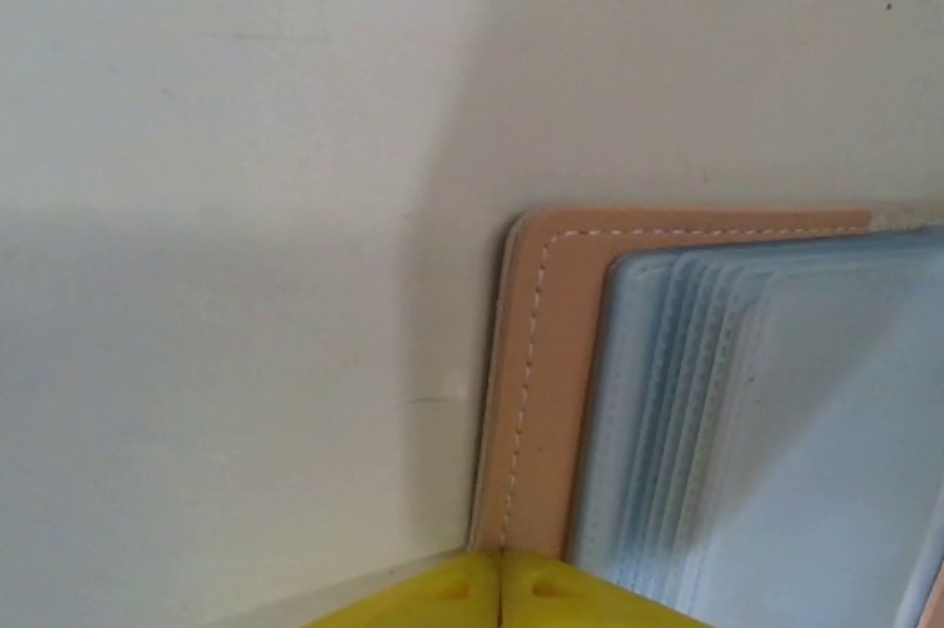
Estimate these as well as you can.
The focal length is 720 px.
Lining up the fingers on the stitched brown cover seen at (564,250) means moving them 0.3 inches to the right and 1.8 inches up.
The stitched brown cover seen at (564,250) appears at a camera distance of 3.1 inches.
